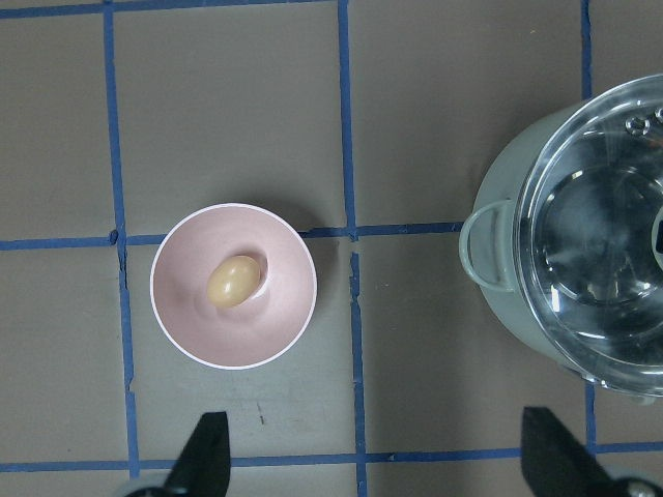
<question>left or right for the egg</question>
<answer>Left.</answer>
<question>Moving forward 71 cm along where it's aimed, does the hand stay short of the egg? (Y/N)</question>
<answer>N.</answer>
